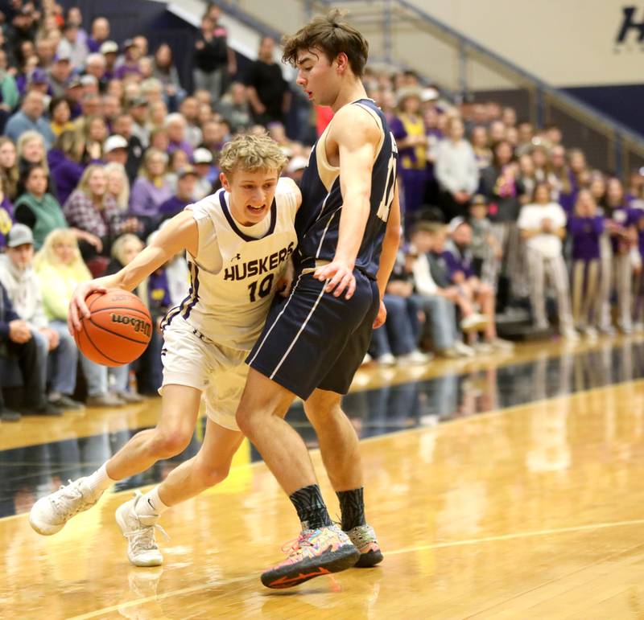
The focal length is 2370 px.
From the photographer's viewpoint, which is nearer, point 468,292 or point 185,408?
point 185,408

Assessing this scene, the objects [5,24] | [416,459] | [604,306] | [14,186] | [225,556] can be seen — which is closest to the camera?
[225,556]

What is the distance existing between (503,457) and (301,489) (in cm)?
528

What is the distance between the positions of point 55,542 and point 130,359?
126 centimetres

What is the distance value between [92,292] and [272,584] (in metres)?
1.33

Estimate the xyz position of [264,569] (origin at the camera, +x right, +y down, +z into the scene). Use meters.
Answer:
(-0.21, 0.94, 8.61)

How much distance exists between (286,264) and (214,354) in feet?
1.41

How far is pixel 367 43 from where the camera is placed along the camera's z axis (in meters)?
8.66

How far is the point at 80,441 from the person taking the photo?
14.7 metres

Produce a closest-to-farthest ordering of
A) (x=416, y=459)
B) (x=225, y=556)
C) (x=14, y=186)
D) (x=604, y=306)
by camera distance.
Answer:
(x=225, y=556) → (x=416, y=459) → (x=14, y=186) → (x=604, y=306)

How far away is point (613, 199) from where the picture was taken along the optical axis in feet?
110

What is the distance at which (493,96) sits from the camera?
40.4 meters

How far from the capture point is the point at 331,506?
36.0 feet

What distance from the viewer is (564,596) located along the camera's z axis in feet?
25.1

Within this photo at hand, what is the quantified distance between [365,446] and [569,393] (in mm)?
5156

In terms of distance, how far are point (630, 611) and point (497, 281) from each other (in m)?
23.6

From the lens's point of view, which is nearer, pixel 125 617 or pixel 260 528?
pixel 125 617

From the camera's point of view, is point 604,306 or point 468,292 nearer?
point 468,292

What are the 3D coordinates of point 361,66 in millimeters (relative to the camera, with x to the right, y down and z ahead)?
(144, -883, 8586)

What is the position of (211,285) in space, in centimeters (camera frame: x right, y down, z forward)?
(-40, -9, 864)

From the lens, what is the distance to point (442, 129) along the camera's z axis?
102ft

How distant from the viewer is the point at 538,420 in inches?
629

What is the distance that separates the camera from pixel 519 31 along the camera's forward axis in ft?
139
